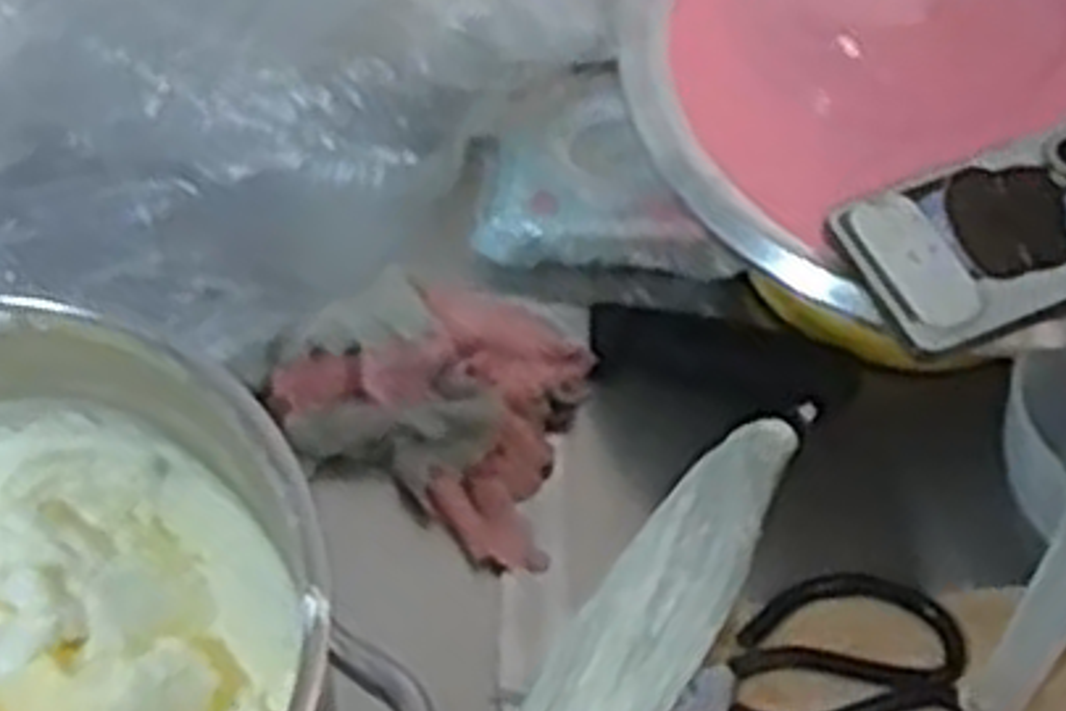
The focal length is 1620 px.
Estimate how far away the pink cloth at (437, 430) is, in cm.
73.2
